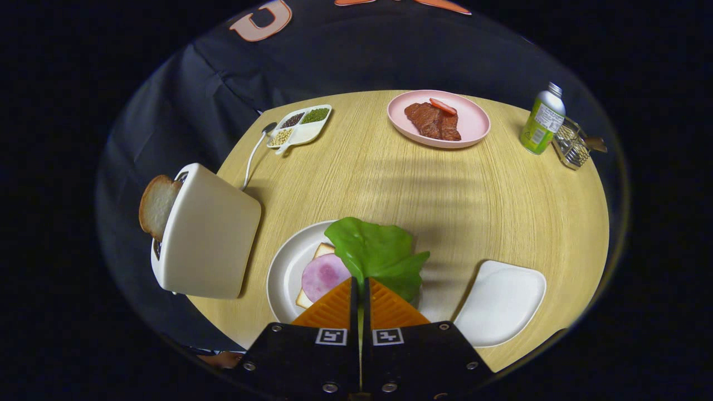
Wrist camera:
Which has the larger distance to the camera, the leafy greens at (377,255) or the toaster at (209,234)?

the toaster

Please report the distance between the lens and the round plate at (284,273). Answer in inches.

9.1 in

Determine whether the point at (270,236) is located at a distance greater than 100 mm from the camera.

yes

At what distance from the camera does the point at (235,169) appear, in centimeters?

41.0 cm

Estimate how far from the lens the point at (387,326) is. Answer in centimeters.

7.6 cm

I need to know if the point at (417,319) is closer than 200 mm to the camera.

yes

